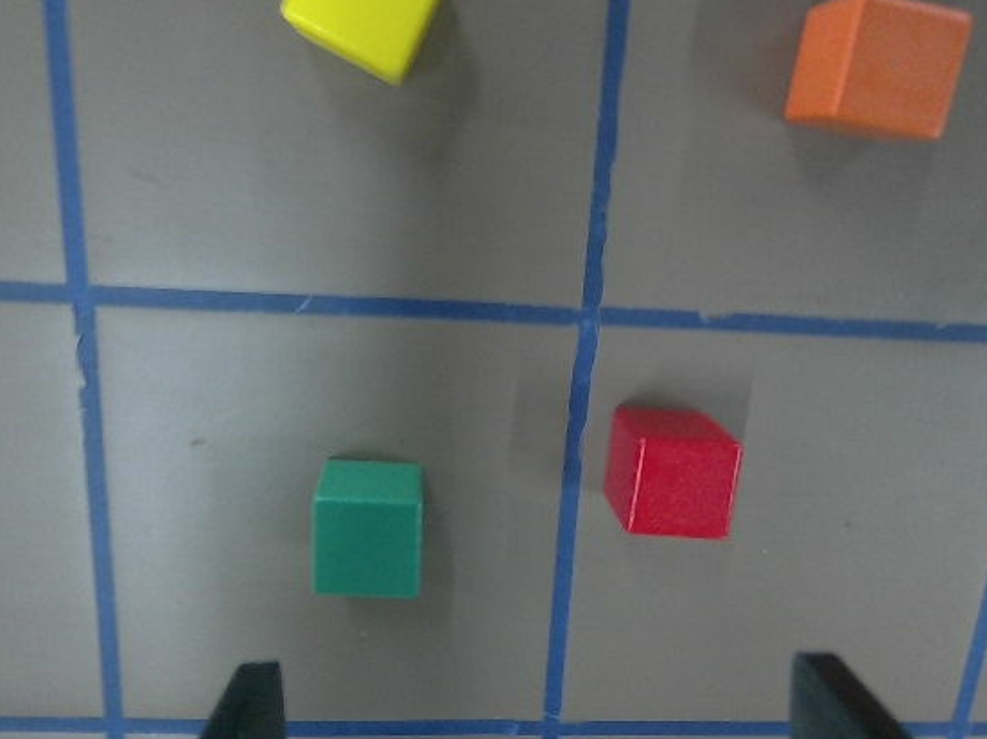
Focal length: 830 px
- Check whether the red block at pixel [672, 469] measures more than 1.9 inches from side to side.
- Yep.
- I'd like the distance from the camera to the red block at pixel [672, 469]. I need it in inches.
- Roughly 16.3 inches.
